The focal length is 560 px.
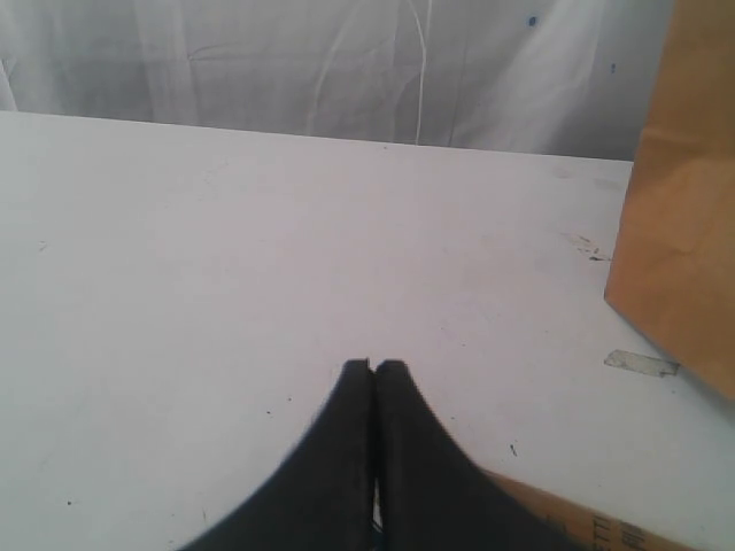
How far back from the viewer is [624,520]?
0.29m

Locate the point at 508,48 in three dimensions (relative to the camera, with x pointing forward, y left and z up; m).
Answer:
(0.750, -0.188, 0.265)

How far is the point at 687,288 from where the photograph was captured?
380 mm

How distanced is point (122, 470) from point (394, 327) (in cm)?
19.5

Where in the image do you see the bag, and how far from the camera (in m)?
(685, 207), 0.384 m

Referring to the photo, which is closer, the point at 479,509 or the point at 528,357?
the point at 479,509

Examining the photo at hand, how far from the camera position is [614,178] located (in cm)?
69.5

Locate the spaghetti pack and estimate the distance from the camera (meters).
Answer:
[574, 522], 0.262 meters

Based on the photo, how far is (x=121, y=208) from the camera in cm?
52.2

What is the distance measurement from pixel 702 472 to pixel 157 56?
0.75 m

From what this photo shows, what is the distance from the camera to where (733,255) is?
348 mm

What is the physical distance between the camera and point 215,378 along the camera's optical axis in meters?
0.35

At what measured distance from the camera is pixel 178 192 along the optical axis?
0.56 m

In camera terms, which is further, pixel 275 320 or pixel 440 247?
pixel 440 247

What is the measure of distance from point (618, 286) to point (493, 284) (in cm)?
9.5

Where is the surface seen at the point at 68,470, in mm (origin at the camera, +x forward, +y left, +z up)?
(290, 151, -112)

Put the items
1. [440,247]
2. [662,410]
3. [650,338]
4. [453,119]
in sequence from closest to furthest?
[662,410] < [650,338] < [440,247] < [453,119]

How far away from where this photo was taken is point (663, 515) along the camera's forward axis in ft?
0.98

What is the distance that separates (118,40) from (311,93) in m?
0.26
